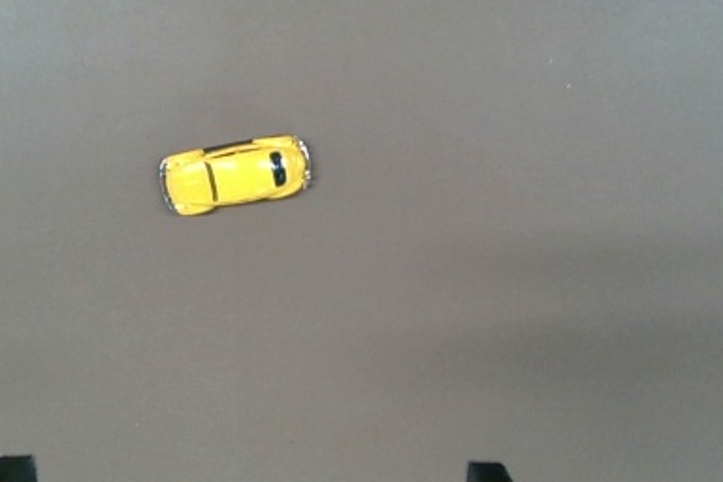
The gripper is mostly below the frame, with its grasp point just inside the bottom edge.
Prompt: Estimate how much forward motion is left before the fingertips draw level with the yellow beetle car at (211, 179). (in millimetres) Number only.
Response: 376

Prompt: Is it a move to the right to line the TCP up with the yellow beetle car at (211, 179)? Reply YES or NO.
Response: NO

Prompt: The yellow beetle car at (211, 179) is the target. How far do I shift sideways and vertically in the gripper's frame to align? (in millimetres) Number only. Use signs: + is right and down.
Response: (-54, -40)

